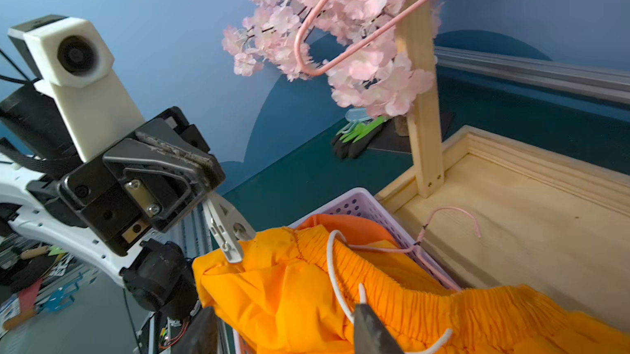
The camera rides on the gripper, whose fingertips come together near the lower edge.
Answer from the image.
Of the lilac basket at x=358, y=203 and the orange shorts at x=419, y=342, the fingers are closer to the orange shorts.
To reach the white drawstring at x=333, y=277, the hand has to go right.
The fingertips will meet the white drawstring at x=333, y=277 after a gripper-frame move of 0.051 m to the right, 0.125 m down and 0.137 m forward.
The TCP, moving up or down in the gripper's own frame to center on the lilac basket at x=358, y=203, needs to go 0.169 m down.
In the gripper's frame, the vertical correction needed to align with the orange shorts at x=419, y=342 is 0.141 m down.
